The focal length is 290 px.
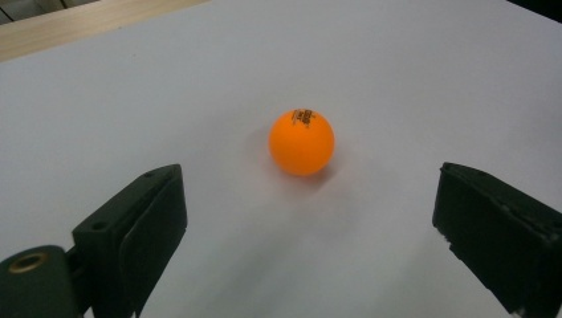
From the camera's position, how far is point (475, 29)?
309mm

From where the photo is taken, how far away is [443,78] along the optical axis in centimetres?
25.6

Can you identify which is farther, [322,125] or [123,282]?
[322,125]

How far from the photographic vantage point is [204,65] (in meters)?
0.24

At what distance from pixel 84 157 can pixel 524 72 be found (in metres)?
0.38

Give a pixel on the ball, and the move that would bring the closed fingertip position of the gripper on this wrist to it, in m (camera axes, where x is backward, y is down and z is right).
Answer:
[301,142], offset (-0.045, -0.017, 0.002)

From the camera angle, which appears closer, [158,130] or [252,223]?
[252,223]

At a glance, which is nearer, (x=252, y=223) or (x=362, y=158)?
(x=252, y=223)

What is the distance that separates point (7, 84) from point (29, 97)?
2.4 cm

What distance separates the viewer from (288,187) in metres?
0.18

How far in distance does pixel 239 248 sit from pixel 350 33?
0.23m

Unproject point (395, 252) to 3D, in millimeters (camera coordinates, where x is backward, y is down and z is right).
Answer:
(-162, 53, 65)

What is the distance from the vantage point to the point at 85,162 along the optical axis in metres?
0.18

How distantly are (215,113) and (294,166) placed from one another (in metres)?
0.08

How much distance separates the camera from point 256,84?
23.4cm

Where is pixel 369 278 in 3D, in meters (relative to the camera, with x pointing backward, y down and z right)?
(-0.153, 0.064, 0.047)

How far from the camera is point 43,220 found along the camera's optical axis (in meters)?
0.16

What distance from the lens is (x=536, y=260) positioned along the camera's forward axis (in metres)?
0.05
